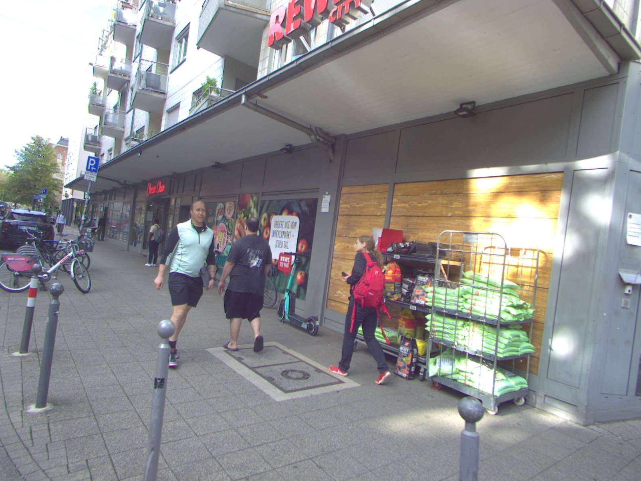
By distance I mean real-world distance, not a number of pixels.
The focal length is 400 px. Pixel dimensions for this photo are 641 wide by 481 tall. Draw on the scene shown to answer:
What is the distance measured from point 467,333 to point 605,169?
207 cm

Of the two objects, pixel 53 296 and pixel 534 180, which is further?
pixel 53 296

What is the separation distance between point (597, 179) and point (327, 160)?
14.3 feet

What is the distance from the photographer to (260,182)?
9582 mm

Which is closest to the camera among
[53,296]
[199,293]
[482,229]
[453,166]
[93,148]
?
[199,293]

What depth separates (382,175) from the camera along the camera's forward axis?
21.0 ft

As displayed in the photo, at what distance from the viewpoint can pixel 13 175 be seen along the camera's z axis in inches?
2199

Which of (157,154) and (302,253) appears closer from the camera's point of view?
(302,253)

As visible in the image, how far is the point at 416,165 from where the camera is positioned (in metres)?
5.95

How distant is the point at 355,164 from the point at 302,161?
1660 mm

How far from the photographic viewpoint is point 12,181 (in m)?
56.8

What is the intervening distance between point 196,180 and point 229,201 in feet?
9.80

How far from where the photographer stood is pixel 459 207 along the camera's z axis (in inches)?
210

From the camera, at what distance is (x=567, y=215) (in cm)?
431

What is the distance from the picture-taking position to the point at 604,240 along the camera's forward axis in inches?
159

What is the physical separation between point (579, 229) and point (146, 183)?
17.9 meters

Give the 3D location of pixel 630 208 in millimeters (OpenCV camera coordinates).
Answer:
(3037, -300, 4043)

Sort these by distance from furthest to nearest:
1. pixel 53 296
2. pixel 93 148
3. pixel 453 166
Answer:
pixel 93 148, pixel 53 296, pixel 453 166

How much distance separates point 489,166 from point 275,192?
16.6 ft

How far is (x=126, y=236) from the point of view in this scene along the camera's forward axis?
20.6 metres

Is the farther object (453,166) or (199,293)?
(453,166)

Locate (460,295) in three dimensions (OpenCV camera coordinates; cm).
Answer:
(149, 57, 429)

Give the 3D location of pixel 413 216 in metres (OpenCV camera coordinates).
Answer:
(1.35, -0.34, 5.88)
